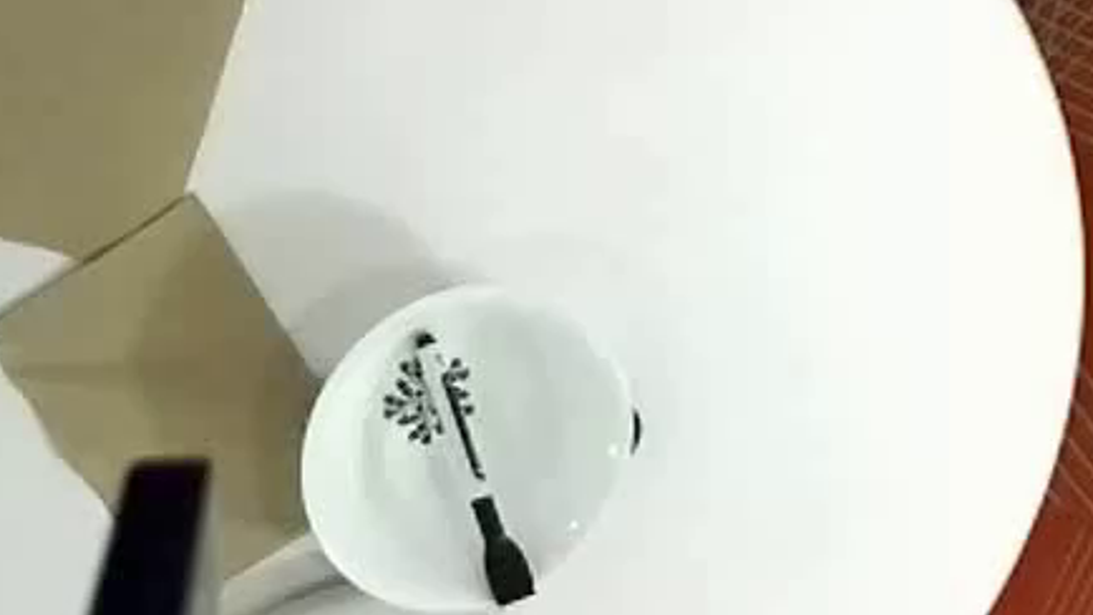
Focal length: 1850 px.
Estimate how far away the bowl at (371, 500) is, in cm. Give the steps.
Real span ~ 14.4 cm
Edge pixels: (353, 583), (565, 318)
Span in pixels = sqrt((565 - 353)**2 + (583 - 318)**2) = 339 px
Depth = focal length * real span / span in pixels = 1850 * 14.4 / 339 = 78.6 cm
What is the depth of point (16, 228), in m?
0.73
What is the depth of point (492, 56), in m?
0.78
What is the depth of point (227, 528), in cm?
82.1
